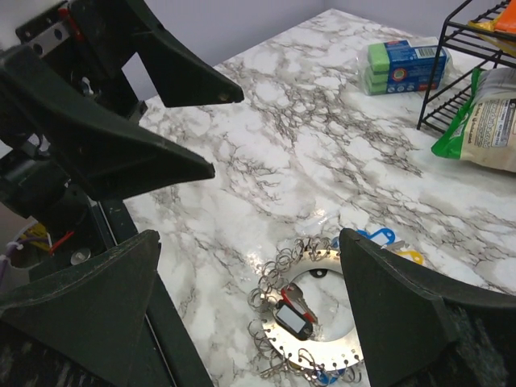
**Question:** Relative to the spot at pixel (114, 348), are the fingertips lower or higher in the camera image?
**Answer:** Higher.

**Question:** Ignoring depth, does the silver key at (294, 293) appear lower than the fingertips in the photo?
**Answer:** Yes.

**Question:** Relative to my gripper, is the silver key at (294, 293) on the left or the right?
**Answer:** Right.

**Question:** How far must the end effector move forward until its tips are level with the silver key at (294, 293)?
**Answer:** 67mm.

